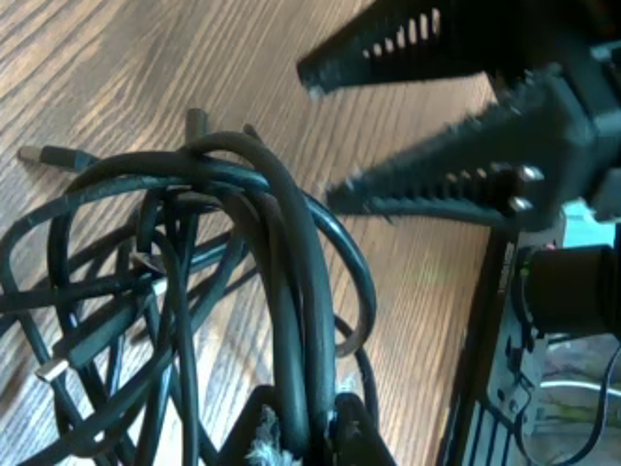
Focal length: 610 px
depth of the spot at pixel 371,380
In mm, please. Answer: 360 millimetres
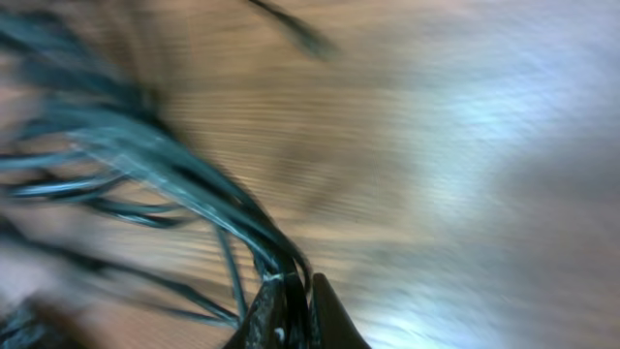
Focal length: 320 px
depth of the spot at pixel 215,22
In mm, please. Answer: 235 millimetres
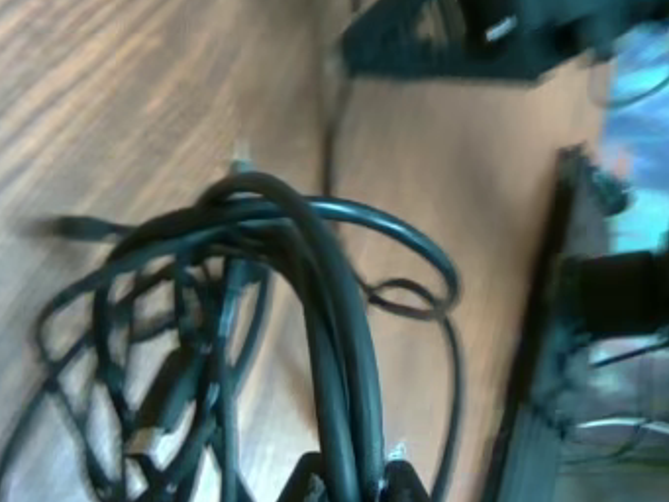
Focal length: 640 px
depth of the spot at pixel 497,193
In mm, please. Answer: 478 millimetres
